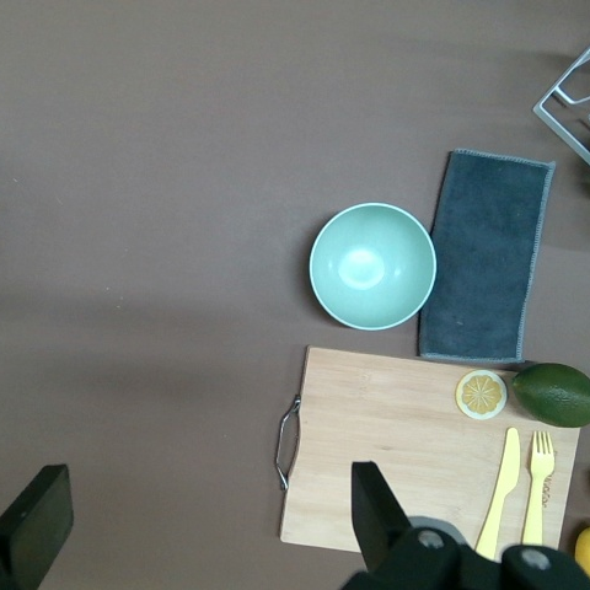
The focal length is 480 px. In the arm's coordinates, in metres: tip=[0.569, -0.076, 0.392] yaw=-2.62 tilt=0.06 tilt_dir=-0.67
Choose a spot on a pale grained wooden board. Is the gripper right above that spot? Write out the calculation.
Pale grained wooden board: at (386, 411)
Spot straight below the gripper: (239, 328)
Error right in the image: about 0.170 m
Error up in the image: about -0.095 m
Image right, in the arm's axes = (cos(yaw), sin(yaw)) = (cos(-2.62), sin(-2.62)) = (-0.867, -0.498)
Image up, in the arm's axes = (-sin(yaw), cos(yaw)) = (0.498, -0.867)
Move = error right * image right + error up * image up = 0.170 * (-0.867, -0.498) + (-0.095) * (0.498, -0.867) = (-0.195, -0.002) m
New position = tip + move = (0.569, -0.076) + (-0.195, -0.002) = (0.374, -0.078) m
Distance to move = sqrt((-0.195)^2 + (-0.002)^2) = 0.195 m
Lined up (within 0.02 m)? 0.195 >= 0.02, so no
